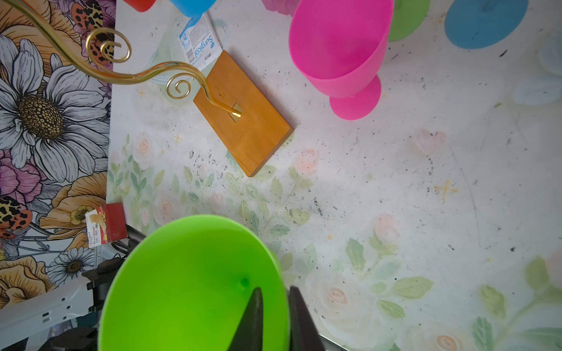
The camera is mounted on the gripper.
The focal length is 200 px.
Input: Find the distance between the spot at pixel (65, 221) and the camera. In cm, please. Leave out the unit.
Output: 59.5
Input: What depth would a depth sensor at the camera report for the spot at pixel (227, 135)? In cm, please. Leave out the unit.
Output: 39.9
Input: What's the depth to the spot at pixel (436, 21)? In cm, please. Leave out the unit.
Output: 26.2
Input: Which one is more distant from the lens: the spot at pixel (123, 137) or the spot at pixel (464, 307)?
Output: spot at pixel (123, 137)
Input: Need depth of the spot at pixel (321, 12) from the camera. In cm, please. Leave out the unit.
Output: 18.6
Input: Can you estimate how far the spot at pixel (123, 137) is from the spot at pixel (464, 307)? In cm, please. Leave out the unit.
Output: 83.2
